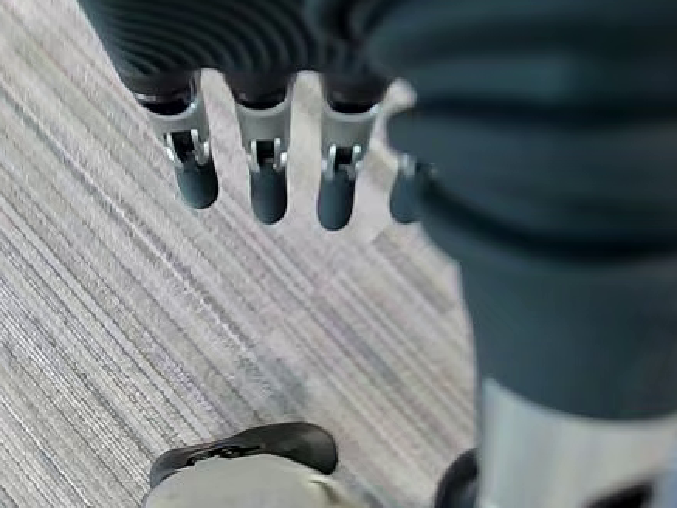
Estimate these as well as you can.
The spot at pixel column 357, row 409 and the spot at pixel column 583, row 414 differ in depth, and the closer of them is the spot at pixel column 583, row 414.
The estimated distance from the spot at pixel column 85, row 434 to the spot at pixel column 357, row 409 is 25.7 centimeters.
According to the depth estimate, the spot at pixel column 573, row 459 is 6.5 centimeters from the camera.
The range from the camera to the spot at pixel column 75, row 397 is 45.5 centimeters.
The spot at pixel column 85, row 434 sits 44.7 centimeters from the camera.
